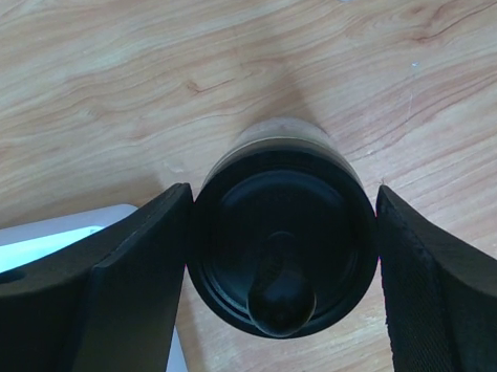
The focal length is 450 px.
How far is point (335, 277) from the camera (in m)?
0.132
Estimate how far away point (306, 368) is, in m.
0.263
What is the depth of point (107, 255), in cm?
8.9
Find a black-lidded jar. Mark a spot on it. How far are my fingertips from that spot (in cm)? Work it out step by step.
Where the fingertips would meet: pixel (281, 196), depth: about 14.9 cm
Black-lidded jar: pixel (280, 234), depth: about 12.9 cm
Ahead = object depth - fingertip depth = 12.9 - 14.9 = -2.0 cm
Right of the fingertips: about 0.0 cm
Down from the fingertips: about 0.8 cm
Total distance = sqrt(ahead^2 + right^2 + down^2) = sqrt((-2.0)^2 + 0.0^2 + 0.8^2) = 2.2 cm
